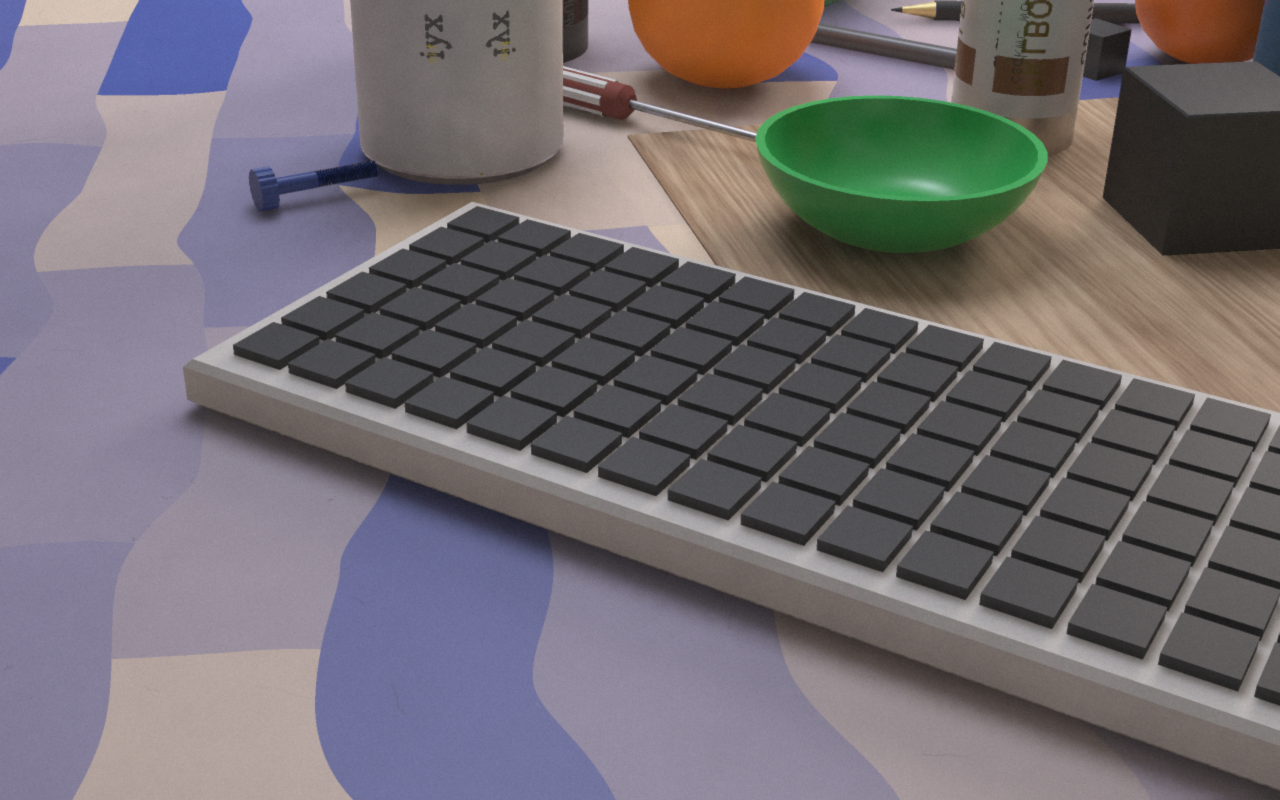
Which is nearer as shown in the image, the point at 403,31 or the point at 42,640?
the point at 42,640

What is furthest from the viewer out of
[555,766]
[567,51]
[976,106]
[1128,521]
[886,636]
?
[567,51]

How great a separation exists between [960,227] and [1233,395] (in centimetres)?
9.9

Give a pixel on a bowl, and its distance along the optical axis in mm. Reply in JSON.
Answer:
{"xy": [899, 165], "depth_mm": 584}

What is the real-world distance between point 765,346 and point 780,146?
13.6 cm

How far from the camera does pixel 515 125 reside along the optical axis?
58.2 centimetres

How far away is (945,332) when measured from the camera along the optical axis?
458mm

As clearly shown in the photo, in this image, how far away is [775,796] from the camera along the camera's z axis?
1.067ft

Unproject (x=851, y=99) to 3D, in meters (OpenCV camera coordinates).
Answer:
(0.073, -0.104, 0.584)

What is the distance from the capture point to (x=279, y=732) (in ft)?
1.112

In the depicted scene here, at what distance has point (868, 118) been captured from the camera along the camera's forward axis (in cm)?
58.6

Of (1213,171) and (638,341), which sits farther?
(1213,171)

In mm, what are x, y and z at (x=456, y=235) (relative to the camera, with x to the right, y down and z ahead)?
(-56, -50, 509)

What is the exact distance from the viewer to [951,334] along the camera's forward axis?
0.457 meters

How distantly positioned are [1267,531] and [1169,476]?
0.089 feet

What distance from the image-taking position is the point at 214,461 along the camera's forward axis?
0.428 metres

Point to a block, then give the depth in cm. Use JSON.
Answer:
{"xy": [1106, 50], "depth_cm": 69.3}

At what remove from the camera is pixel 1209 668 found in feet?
1.093

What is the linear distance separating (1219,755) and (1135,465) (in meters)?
0.089
